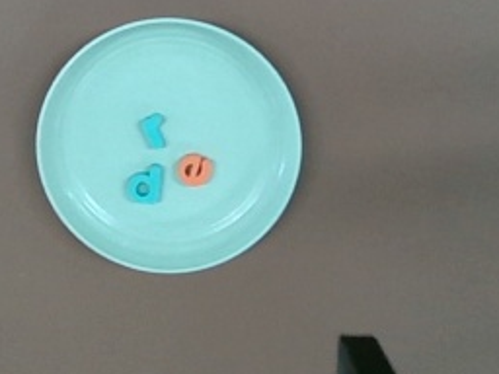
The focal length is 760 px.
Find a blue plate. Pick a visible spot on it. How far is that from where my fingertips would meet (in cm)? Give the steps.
Where the fingertips would meet: pixel (124, 353), depth: about 16.4 cm
Blue plate: pixel (166, 135), depth: about 58.5 cm
Ahead = object depth - fingertip depth = 58.5 - 16.4 = 42.1 cm
Right of the fingertips: about 0.5 cm
Down from the fingertips: about -1.6 cm
Distance = sqrt(ahead^2 + right^2 + down^2) = sqrt(42.1^2 + 0.5^2 + (-1.6)^2) = 42.1 cm
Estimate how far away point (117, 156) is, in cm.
58.8
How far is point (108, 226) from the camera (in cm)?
59.4
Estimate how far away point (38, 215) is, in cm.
60.2
